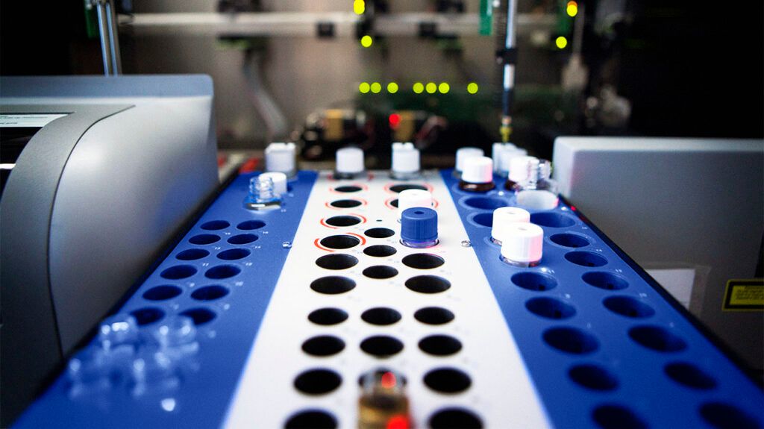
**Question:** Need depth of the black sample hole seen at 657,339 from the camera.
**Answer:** About 0.225 metres

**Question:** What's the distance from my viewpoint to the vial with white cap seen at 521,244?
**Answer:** About 0.257 metres

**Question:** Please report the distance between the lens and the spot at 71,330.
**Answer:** About 0.241 metres

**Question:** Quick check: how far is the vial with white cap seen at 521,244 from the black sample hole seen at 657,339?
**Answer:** About 0.056 metres

